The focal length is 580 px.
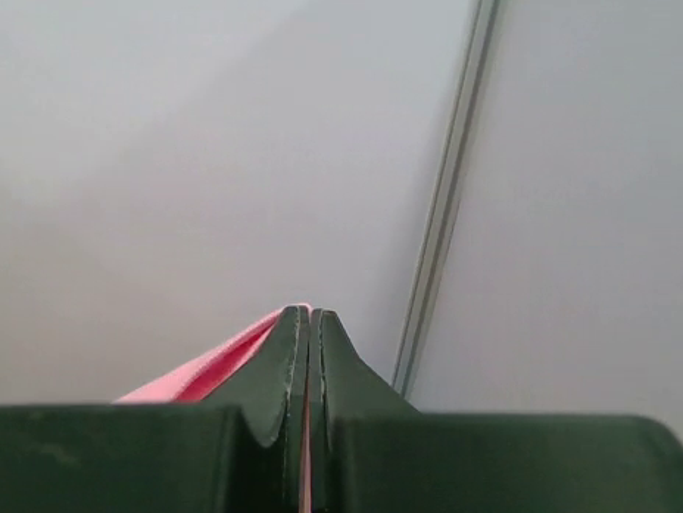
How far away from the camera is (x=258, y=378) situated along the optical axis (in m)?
0.093

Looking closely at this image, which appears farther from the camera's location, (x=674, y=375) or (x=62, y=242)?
(x=62, y=242)

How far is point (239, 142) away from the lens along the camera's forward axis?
0.770 m

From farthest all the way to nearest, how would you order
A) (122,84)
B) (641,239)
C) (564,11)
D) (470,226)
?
(470,226) → (122,84) → (564,11) → (641,239)

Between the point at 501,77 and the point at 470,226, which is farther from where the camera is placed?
the point at 470,226

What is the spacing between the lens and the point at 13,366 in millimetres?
875

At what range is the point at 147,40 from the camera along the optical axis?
0.695 meters

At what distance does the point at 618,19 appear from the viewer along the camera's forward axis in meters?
0.508

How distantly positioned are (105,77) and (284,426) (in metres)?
0.742

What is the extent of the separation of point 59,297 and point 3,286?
78 millimetres

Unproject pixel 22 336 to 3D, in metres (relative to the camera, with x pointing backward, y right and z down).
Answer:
(-0.853, -0.483, 0.122)

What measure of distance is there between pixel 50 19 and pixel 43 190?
222 mm

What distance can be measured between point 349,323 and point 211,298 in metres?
0.223

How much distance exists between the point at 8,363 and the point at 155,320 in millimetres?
240

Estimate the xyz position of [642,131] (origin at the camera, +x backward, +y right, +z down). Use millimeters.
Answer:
(-473, 245, -101)

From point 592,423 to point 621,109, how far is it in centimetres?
53.2

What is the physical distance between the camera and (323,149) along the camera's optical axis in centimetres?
79.2

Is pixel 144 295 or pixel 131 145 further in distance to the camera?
pixel 144 295

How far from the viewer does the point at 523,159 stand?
0.654 m

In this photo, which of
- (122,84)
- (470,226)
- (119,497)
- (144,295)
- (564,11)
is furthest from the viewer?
(144,295)

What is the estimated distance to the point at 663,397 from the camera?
0.436 metres

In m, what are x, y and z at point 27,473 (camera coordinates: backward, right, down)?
(-0.032, -0.018, 0.012)

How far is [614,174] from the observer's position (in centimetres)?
50.3
